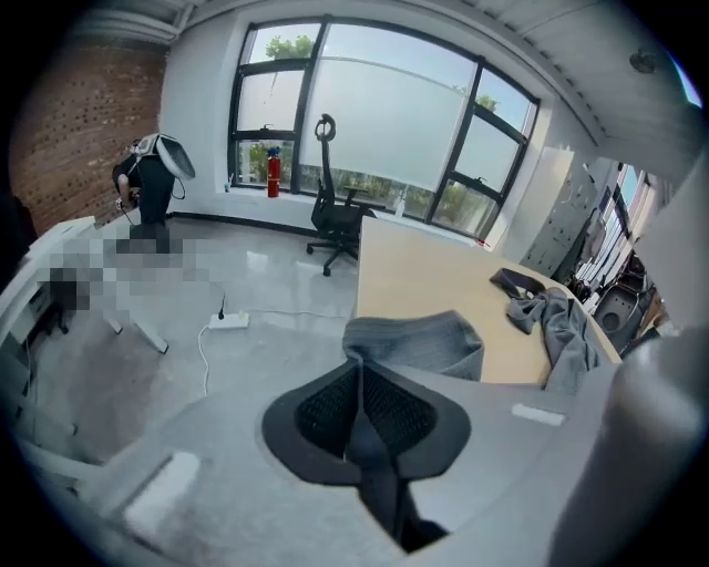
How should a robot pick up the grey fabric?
Pinch a raised fold and lift gently.
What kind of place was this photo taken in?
It was taken indoors, in an office or workshop-like room with a smooth grey floor.
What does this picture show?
A fisheye view of a bright room with a large window, a black office chair, a light wooden table with grey fabric on it, and a brick wall to the left.
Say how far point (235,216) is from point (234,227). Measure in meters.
0.14
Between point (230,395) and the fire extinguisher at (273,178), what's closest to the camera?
point (230,395)
